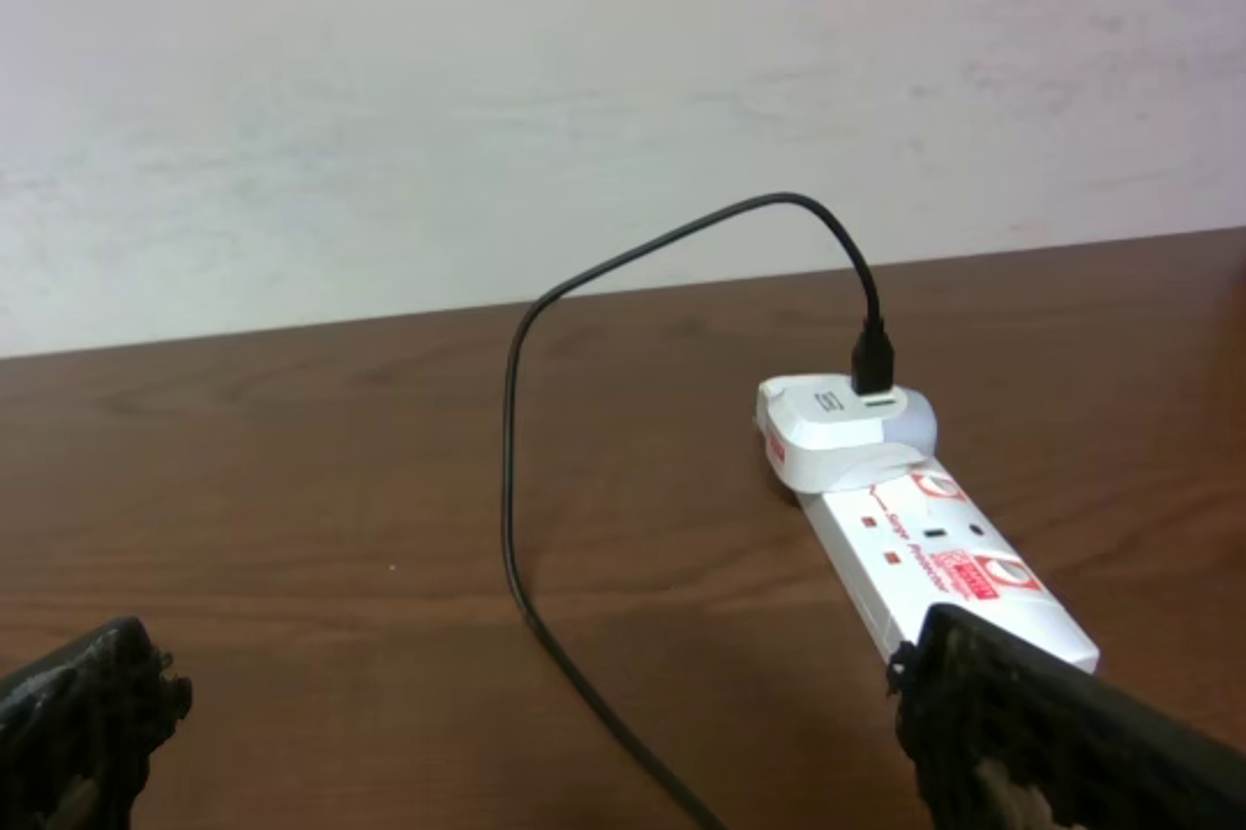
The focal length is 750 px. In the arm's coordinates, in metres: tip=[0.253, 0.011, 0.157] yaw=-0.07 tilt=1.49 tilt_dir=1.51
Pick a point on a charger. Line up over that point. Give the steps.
Charger: at (508, 464)
Where the gripper would land: below the picture
Gap right in the picture ~ -0.028 m
Gap up in the picture ~ 0.278 m
Picture right, in the arm's axes = (cos(yaw), sin(yaw)) = (cos(-0.07), sin(-0.07)) = (0.998, -0.070)
Picture up, in the arm's axes = (-sin(yaw), cos(yaw)) = (0.070, 0.998)
Move = gap right * picture right + gap up * picture up = -0.028 * (0.998, -0.070) + 0.278 * (0.070, 0.998) = (-0.008, 0.279) m
Target = tip + move = (0.253, 0.011) + (-0.008, 0.279) = (0.245, 0.290) m
Distance to move = sqrt((-0.008)**2 + 0.279**2) = 0.279 m
Lined up already (within 0.02 m)? 0.279 >= 0.02, so no
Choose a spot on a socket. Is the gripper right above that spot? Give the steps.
Socket: at (931, 542)
Where the gripper would land: below the picture
Gap right in the picture ~ 0.146 m
Gap up in the picture ~ 0.171 m
Picture right, in the arm's axes = (cos(yaw), sin(yaw)) = (cos(-0.07), sin(-0.07)) = (0.998, -0.070)
Picture up, in the arm's axes = (-sin(yaw), cos(yaw)) = (0.070, 0.998)
Move = gap right * picture right + gap up * picture up = 0.146 * (0.998, -0.070) + 0.171 * (0.070, 0.998) = (0.158, 0.160) m
Target = tip + move = (0.253, 0.011) + (0.158, 0.160) = (0.411, 0.171) m
Distance to move = sqrt(0.158**2 + 0.160**2) = 0.225 m
Lined up (within 0.02 m)? 0.225 >= 0.02, so no
